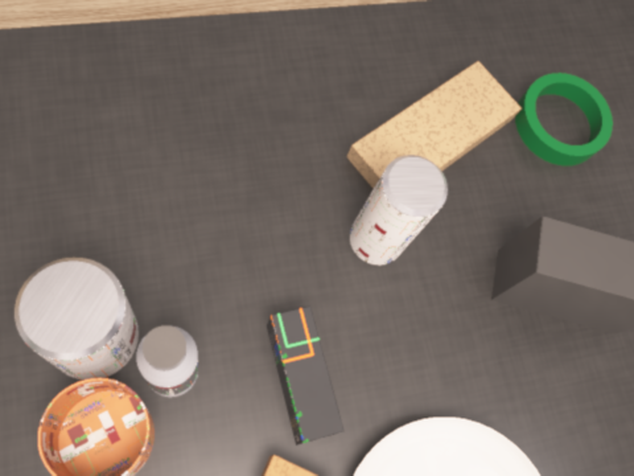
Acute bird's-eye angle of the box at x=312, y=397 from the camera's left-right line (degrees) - 75°
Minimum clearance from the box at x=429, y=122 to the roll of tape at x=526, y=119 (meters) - 0.005 m
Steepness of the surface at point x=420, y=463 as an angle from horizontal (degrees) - 0°
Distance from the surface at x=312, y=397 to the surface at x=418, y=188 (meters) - 0.188 m
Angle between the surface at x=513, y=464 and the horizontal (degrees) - 38°
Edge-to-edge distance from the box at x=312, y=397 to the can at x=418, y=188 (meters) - 0.079 m
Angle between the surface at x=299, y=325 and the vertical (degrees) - 90°
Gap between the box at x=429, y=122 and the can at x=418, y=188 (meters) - 0.010 m
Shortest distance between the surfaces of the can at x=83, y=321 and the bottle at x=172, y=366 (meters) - 0.013 m
